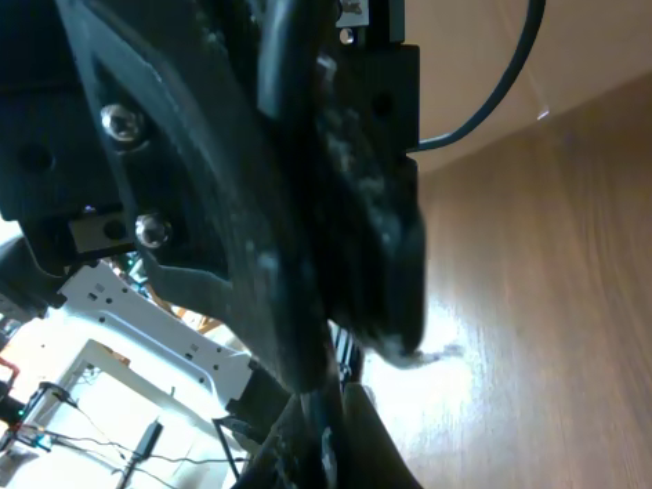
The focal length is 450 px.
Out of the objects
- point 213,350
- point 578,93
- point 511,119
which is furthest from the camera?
point 511,119

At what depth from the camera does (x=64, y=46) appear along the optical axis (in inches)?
3.55

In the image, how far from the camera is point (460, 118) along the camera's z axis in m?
0.785

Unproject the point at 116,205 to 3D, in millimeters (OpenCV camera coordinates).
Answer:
(-53, -10, 115)

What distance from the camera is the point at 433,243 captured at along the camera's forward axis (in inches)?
28.32

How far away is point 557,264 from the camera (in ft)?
1.775

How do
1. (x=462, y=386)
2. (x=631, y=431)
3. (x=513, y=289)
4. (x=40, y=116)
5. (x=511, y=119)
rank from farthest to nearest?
1. (x=511, y=119)
2. (x=513, y=289)
3. (x=462, y=386)
4. (x=631, y=431)
5. (x=40, y=116)

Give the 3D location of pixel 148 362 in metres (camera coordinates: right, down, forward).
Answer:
(-0.173, 0.115, 0.440)

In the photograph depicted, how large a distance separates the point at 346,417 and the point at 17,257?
16.30 inches

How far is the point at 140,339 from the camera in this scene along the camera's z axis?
1.404ft

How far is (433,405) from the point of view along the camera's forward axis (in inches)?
20.22

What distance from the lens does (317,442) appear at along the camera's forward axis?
68mm

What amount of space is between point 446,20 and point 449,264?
377mm

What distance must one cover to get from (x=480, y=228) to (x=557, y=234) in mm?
122

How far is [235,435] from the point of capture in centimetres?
46.9

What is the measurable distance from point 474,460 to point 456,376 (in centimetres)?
10.1

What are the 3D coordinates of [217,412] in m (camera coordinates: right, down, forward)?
(-0.109, 0.169, 0.453)

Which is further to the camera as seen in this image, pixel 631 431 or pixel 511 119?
pixel 511 119

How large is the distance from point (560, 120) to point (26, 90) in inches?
31.85

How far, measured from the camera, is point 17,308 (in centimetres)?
38.7

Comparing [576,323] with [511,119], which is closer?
[576,323]

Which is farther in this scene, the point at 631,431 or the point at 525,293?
the point at 525,293

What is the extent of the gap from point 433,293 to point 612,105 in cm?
41.0
